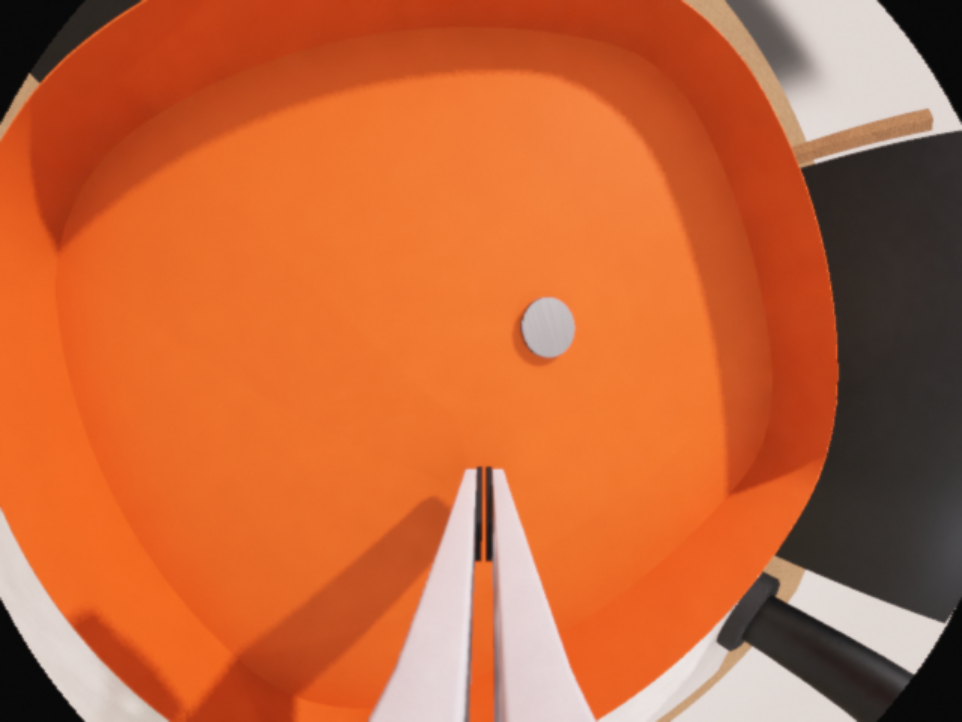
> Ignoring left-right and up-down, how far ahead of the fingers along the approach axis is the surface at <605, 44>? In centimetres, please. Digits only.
6.6
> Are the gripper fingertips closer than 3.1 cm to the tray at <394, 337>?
No
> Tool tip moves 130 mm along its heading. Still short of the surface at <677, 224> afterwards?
No
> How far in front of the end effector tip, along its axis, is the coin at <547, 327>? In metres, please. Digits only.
0.020
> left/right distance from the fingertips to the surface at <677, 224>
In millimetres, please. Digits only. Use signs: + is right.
83
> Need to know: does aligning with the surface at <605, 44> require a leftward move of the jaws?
No
